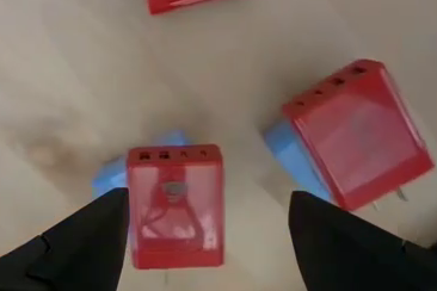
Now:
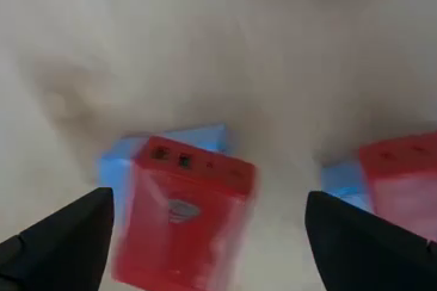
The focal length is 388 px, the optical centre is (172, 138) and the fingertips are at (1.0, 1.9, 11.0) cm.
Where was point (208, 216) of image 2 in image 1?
[194, 187]
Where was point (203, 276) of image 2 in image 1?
[206, 236]
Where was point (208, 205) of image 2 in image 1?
[192, 179]
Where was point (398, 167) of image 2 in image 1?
[309, 107]
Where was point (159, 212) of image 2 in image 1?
[157, 197]
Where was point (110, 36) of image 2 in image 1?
[72, 87]
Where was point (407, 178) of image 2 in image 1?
[317, 111]
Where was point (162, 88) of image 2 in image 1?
[125, 115]
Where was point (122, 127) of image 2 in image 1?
[99, 156]
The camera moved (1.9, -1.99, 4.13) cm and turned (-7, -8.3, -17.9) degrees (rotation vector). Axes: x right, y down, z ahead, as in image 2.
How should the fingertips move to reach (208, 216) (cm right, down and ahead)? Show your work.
Same point in image 1: (194, 187)
Lens distortion: small
Without the rotation = (194, 187) rotated by (7, 8.3, 17.9) degrees = (241, 154)
Parallax in y = 154 − 216 = -62 px
Pixels from centre = 154 − 138 = 16 px
Depth = (focal length × move down − pixels from centre × move ahead) ÷ parallax = (388 × (-1.99) − 16 × 4.13) ÷ (-62) = (-772.12 − 66.08) ÷ (-62) = -838.2 ÷ (-62) = 13.5 cm
Right of the camera = (x − centre x) × depth ÷ focal length = (208 − 172) × 13.5 ÷ 388 = 1.3 cm
Down from the camera = (y − centre y) × depth ÷ focal length = (216 − 138) × 13.5 ÷ 388 = 2.7 cm
Offset = (right, down, depth) − fingertips = (1.3, 2.7, 13.5) − (1.0, 1.9, 11.0) = (0.3, 0.8, 2.5) cm
Would the fingertips close on that exact spot? no
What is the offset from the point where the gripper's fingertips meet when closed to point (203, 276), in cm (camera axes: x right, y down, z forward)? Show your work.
Same point in image 1: (206, 236)
Lens distortion: small
Without the rotation = (206, 236) rotated by (7, 8.3, 17.9) degrees = (237, 203)
Parallax in y = 203 − 276 = -73 px
Pixels from centre = 203 − 138 = 65 px
Depth = (focal length × move down − pixels from centre × move ahead) ÷ parallax = (388 × (-1.99) − 65 × 4.13) ÷ (-73) = (-772.12 − 268.45) ÷ (-73) = -1040.57 ÷ (-73) = 14.3 cm
Right of the camera = (x − centre x) × depth ÷ focal length = (203 − 172) × 14.3 ÷ 388 = 1.1 cm
Down from the camera = (y − centre y) × depth ÷ focal length = (276 − 138) × 14.3 ÷ 388 = 5.1 cm
Offset = (right, down, depth) − fingertips = (1.1, 5.1, 14.3) − (1.0, 1.9, 11.0) = (0.1, 3.2, 3.3) cm
Would the fingertips close on that exact spot? no
